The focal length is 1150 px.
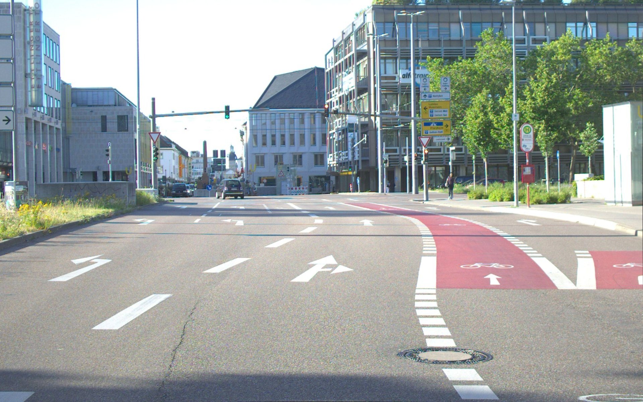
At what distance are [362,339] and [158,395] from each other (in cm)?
301

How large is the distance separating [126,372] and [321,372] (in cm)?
147

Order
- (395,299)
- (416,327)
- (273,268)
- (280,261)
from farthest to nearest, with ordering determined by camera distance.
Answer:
(280,261), (273,268), (395,299), (416,327)

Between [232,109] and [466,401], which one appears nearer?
[466,401]

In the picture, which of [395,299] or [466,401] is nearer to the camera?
[466,401]

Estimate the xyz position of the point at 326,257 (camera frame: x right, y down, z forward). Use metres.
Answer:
(0.11, 1.02, 19.57)

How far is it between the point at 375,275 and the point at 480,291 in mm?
2319

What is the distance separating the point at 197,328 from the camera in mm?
11013

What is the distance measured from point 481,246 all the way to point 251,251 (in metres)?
4.64

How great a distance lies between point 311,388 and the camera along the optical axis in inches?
322

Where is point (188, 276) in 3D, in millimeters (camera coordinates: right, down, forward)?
(-1829, 1106, 16031)

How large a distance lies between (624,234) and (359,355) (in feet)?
60.6

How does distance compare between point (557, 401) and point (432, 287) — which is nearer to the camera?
point (557, 401)

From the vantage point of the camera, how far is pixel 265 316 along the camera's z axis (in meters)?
11.9

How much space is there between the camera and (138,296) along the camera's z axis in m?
13.6

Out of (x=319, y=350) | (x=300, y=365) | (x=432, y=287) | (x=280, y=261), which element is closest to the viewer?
(x=300, y=365)

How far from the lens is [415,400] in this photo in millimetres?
7728

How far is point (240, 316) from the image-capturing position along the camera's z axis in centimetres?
1182

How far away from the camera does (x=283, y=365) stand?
357 inches

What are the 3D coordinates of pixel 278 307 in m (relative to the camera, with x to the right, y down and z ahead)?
(-0.45, 1.21, 12.66)

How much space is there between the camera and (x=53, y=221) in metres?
26.5

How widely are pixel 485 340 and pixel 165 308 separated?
379 cm

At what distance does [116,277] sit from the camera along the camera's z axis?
1586cm
